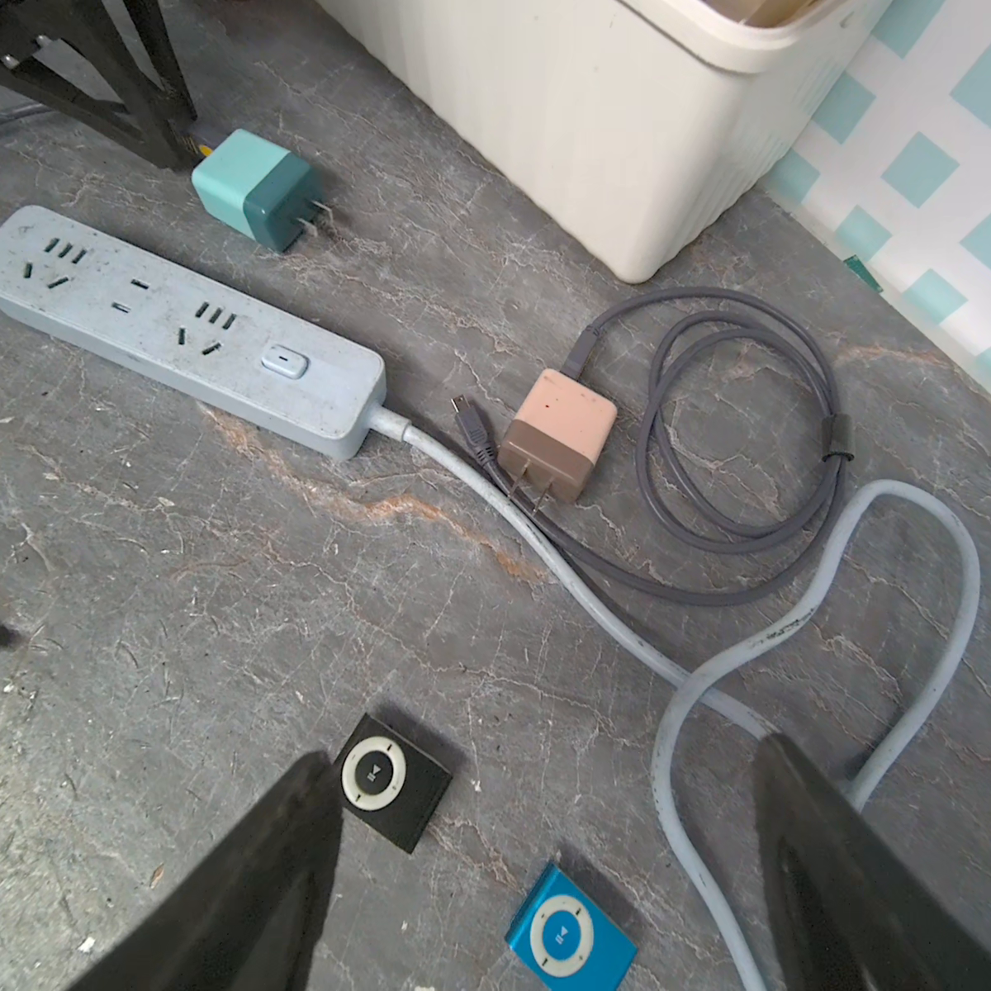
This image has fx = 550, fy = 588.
In the camera image, the grey power strip is present on which side of the teal charger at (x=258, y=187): left or right?
left
To pan the camera from the teal charger toward the brown plug adapter, which way should it not turn, right or left?
left
After swapping the positions of the grey power strip and the brown plug adapter in an editor, which side of the grey power strip is the brown plug adapter on, right or left?
left
Suppose you tipped the photo onto its side so its top edge faced right. Which of the brown plug adapter or the teal charger would sit nearer the left edge?
the brown plug adapter
